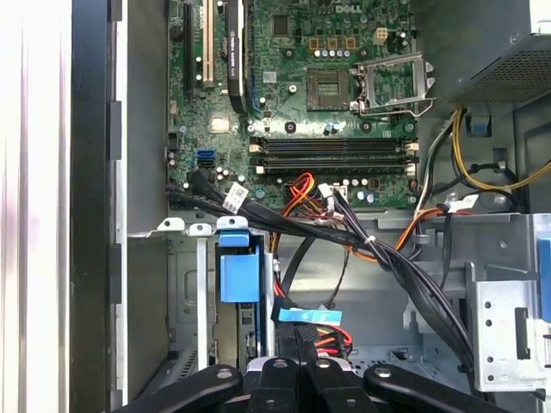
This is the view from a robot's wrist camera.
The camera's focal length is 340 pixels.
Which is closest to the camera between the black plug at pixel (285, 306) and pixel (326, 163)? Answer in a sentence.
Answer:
Looking at the black plug at pixel (285, 306) and pixel (326, 163), the camera sits closer to the black plug at pixel (285, 306).
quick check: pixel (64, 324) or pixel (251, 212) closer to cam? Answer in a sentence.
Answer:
Checking pixel (64, 324) against pixel (251, 212), the one with less depth is pixel (251, 212).
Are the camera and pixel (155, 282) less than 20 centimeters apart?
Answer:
nope
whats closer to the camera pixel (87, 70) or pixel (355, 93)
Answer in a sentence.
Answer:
In the comparison between pixel (87, 70) and pixel (355, 93), the closer to the camera is pixel (87, 70).
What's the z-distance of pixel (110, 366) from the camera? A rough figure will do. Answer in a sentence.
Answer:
The distance between the camera and pixel (110, 366) comes out to 17 centimeters.
